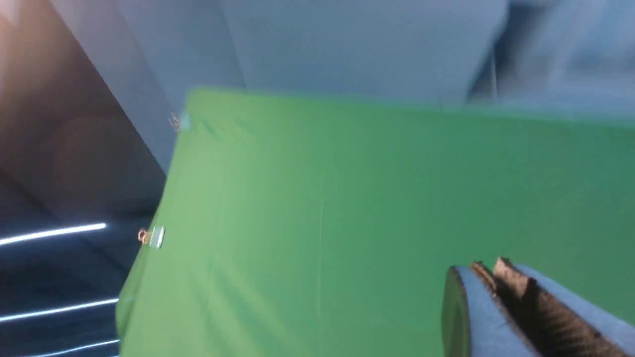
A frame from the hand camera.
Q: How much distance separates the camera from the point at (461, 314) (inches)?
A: 4.1
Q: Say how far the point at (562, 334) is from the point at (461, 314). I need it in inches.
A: 0.9
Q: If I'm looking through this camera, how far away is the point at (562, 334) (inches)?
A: 3.4
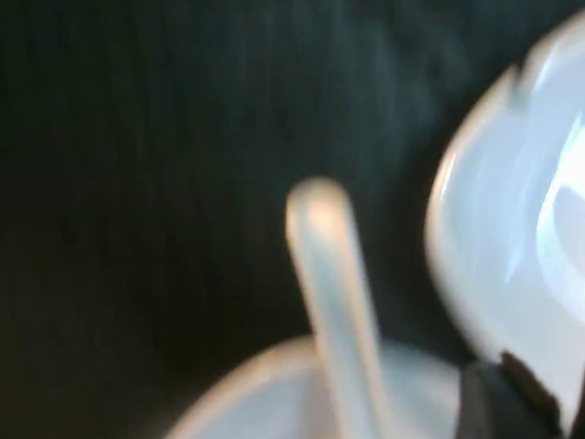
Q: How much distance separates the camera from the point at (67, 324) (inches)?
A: 8.9
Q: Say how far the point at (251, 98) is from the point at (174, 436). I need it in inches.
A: 4.2
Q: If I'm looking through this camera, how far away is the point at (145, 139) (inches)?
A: 8.8
